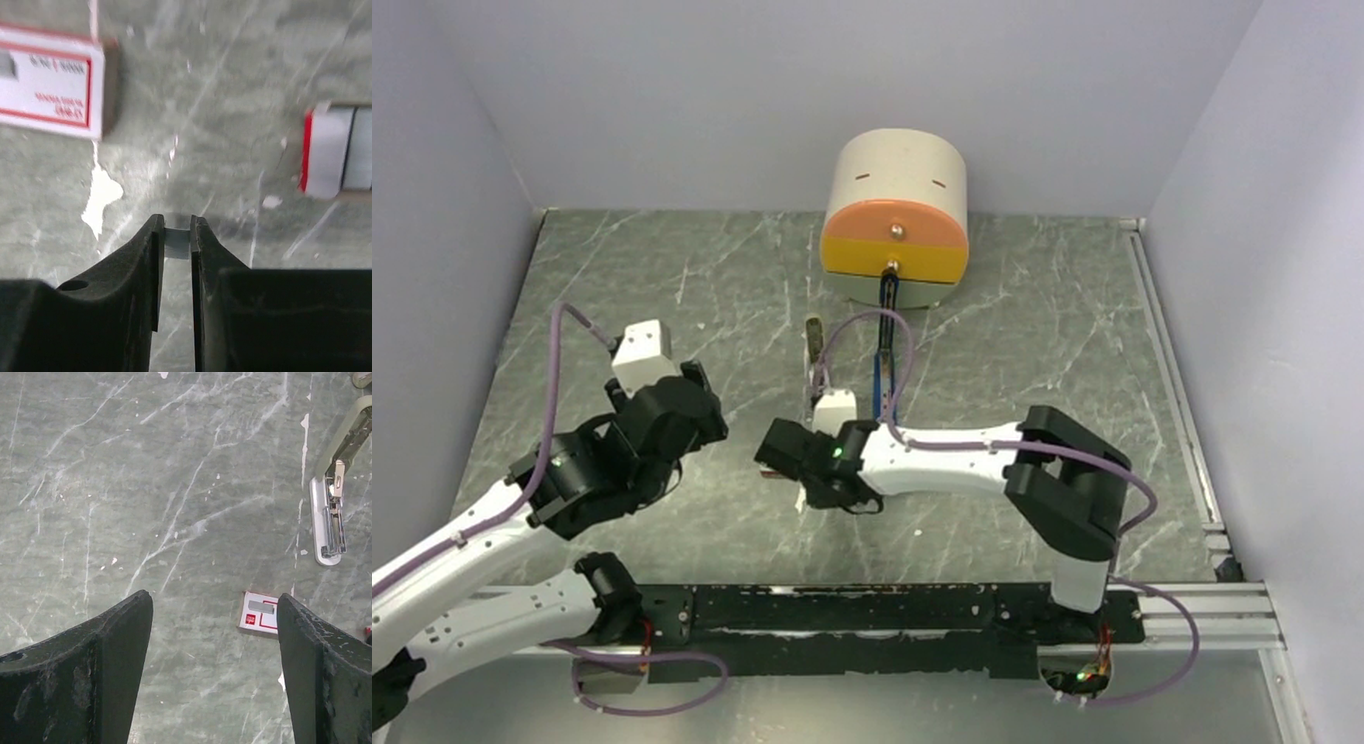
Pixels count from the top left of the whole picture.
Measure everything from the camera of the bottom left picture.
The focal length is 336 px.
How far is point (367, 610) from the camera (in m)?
0.388
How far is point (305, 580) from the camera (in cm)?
37.7
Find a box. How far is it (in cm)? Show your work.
Pixel: (261, 614)
Opposite edges: (257, 631), (264, 595)
Size in the image = √((264 − 257)² + (631 − 595)²) = 37 px
Physical size ≈ 3.6 cm
Distance from the camera = focal length × physical size ÷ size in the image = 336 × 3.6 ÷ 37 = 32.7 cm
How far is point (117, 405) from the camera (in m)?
0.362
